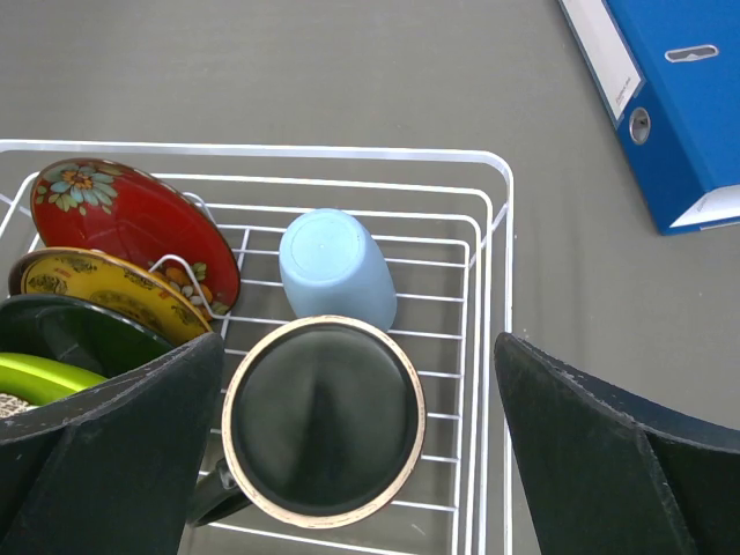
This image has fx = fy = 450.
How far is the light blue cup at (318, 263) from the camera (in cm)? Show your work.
Physical span ≈ 6.5 cm
Edges: (278, 257), (389, 274)
Span in the image = sqrt((389 - 278)^2 + (274 - 257)^2) = 112 px
Distance from the camera = focal length * physical span / span in the image = 450 * 6.5 / 112 = 26.1 cm
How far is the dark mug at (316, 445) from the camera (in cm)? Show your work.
Physical span ≈ 9.5 cm
Edges: (292, 524), (355, 320)
Span in the image = sqrt((355 - 292)^2 + (524 - 320)^2) = 214 px
Distance from the camera = focal length * physical span / span in the image = 450 * 9.5 / 214 = 20.0 cm
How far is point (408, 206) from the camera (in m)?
0.403
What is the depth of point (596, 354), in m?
0.338
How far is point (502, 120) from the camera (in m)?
0.429
